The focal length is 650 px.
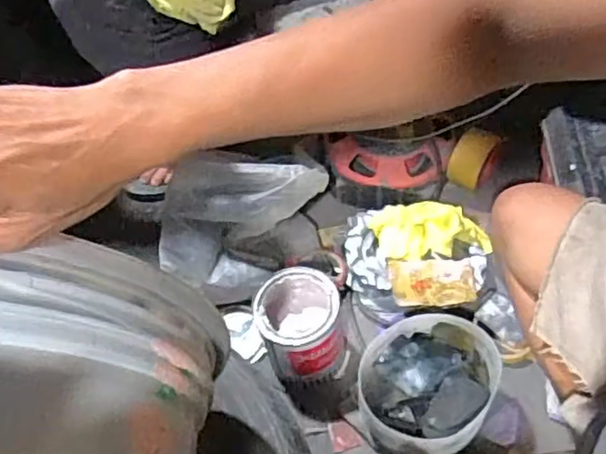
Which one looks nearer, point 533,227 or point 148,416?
point 148,416

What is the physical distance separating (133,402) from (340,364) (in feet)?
1.577

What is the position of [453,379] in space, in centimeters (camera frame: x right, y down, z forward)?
(17.9, 18.1, 76.4)

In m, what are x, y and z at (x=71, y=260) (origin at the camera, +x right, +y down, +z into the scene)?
(-0.143, 0.021, 0.417)

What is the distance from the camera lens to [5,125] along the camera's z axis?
334 millimetres

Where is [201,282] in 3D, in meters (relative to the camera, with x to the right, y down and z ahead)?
(-0.138, 0.076, 0.909)

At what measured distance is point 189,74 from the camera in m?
0.371

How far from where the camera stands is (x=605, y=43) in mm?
335

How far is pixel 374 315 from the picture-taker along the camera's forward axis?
35.78 inches

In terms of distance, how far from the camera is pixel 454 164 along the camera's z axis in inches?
37.57

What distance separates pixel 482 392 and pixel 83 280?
1.690 feet

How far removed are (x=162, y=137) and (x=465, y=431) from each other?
21.23 inches

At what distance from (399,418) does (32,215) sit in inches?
21.20

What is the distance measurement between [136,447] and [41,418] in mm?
71

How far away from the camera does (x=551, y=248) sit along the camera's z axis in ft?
2.236

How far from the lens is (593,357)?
1.924 feet

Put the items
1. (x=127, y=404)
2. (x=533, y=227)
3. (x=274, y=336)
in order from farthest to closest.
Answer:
(x=274, y=336) → (x=533, y=227) → (x=127, y=404)

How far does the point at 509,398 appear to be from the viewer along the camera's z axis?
0.808 m

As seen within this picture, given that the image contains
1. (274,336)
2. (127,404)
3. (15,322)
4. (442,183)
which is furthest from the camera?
(442,183)

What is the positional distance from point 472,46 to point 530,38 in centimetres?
3.3

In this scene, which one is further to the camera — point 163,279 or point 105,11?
point 105,11

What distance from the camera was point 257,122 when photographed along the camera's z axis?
378 mm

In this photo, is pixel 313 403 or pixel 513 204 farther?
pixel 313 403
